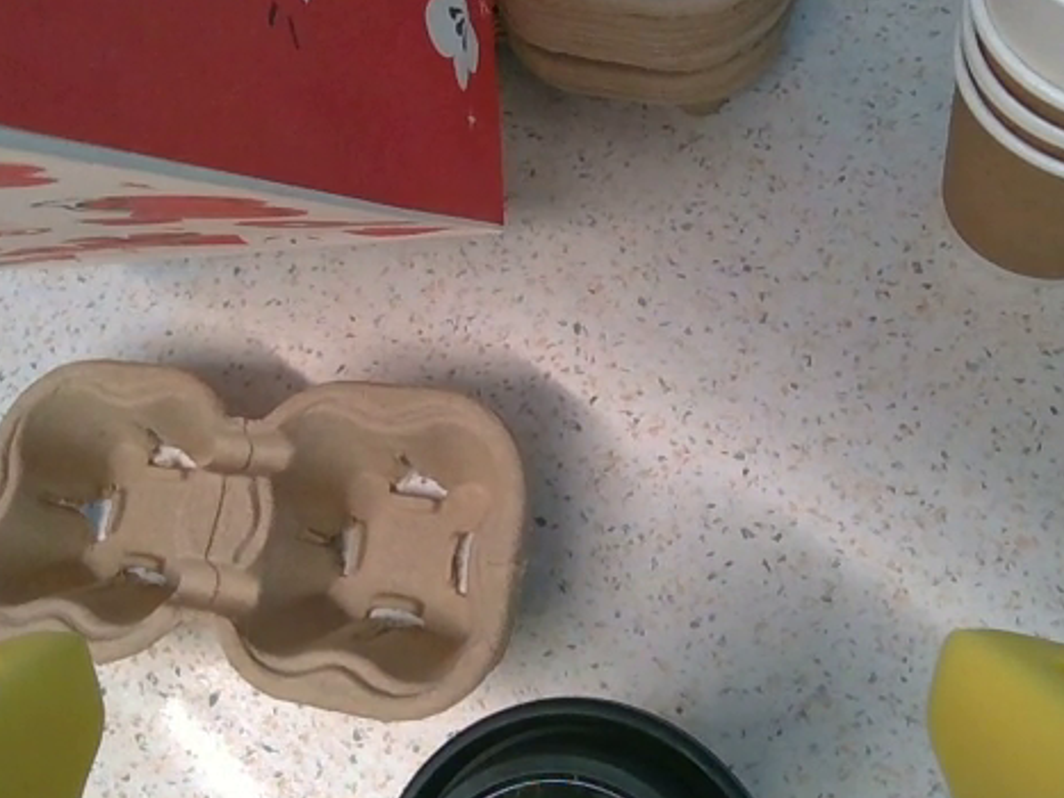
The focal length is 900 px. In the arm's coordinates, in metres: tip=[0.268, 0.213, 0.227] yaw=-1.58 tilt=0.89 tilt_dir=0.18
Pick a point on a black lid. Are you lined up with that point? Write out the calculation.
Black lid: pixel (557, 790)
Going straight down, the gripper lands at: (628, 700)
Offset right in the picture ≈ -0.014 m
Offset up in the picture ≈ -0.016 m
Picture right, in the arm's axes = (cos(yaw), sin(yaw)) = (cos(-1.58), sin(-1.58)) = (-0.009, -1.000)
Picture up, in the arm's axes = (-sin(yaw), cos(yaw)) = (1.000, -0.009)
Move = offset right × picture right + offset up × picture up = -0.014 × (-0.009, -1.000) + (-0.016) × (1.000, -0.009) = (-0.016, 0.014) m
Goal = tip + move = (0.268, 0.213) + (-0.016, 0.014) = (0.252, 0.227) m
Length of the move = √((-0.016)² + 0.014²) = 0.021 m
Lined up (within 0.02 m)? 0.021 ≥ 0.02, so no
